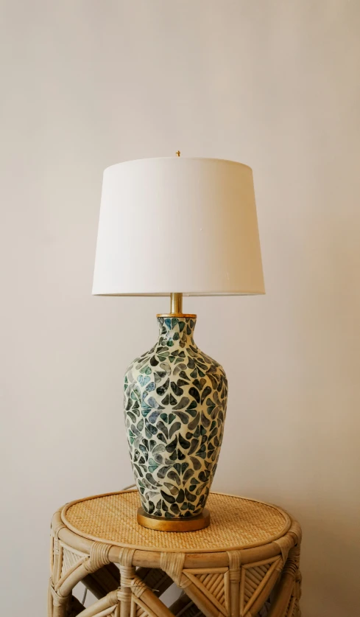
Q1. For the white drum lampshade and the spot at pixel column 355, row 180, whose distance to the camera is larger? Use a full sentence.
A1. Of the pair the white drum lampshade and the spot at pixel column 355, row 180, the one farther out is the spot at pixel column 355, row 180.

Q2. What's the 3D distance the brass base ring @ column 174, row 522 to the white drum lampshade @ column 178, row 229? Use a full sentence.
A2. As the crow flies, the brass base ring @ column 174, row 522 to the white drum lampshade @ column 178, row 229 is 0.54 m.

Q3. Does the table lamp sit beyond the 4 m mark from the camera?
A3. nope

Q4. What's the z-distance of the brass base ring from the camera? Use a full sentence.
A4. The distance between the lens and the brass base ring is 1.69 m.

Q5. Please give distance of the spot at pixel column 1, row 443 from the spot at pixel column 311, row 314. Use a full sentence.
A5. The distance separating the spot at pixel column 1, row 443 and the spot at pixel column 311, row 314 is roughly 0.77 m.

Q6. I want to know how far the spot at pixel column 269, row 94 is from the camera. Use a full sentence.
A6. The camera is separated from the spot at pixel column 269, row 94 by 2.11 m.

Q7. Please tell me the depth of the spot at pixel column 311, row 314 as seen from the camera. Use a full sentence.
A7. The camera sees the spot at pixel column 311, row 314 at a depth of 2.09 m.

